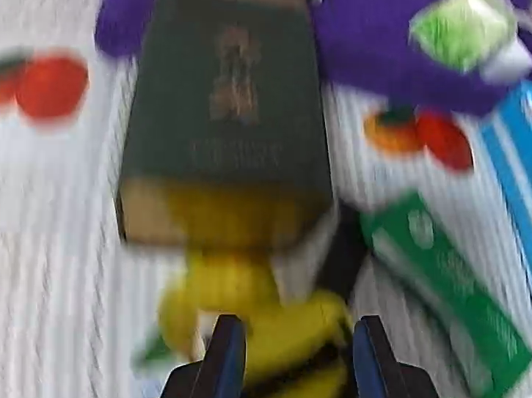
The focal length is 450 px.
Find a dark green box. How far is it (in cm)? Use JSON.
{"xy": [226, 160], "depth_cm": 15.4}
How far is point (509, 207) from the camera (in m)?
0.280
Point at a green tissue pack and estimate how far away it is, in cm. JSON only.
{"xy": [491, 355], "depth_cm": 21.4}
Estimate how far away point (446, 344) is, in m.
0.218
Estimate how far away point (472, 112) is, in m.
0.297
